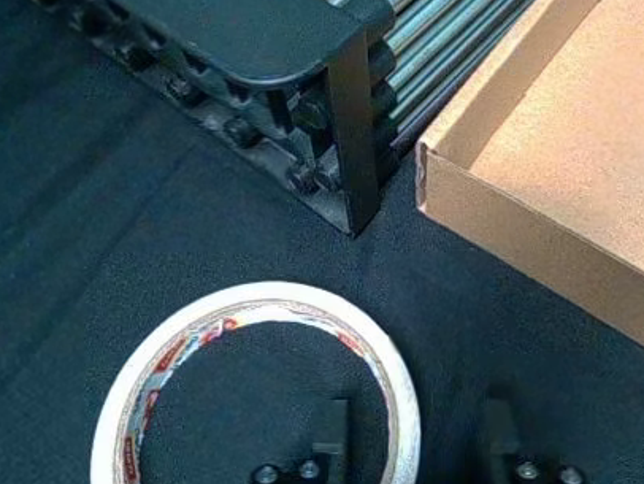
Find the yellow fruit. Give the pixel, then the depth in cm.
Not in frame
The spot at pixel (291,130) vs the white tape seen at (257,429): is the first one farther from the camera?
Yes
